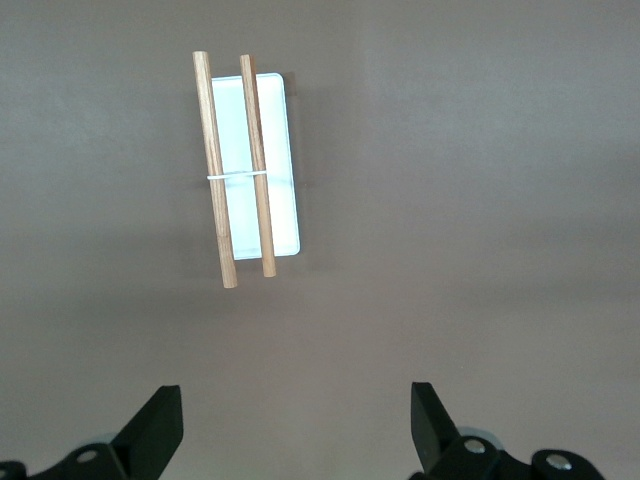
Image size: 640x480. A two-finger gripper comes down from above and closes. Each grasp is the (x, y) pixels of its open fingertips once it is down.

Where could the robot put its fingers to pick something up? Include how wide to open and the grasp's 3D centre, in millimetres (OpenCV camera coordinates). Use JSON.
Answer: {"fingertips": [[241, 164], [243, 184]], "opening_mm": 21, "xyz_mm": [-87, -75, 419]}

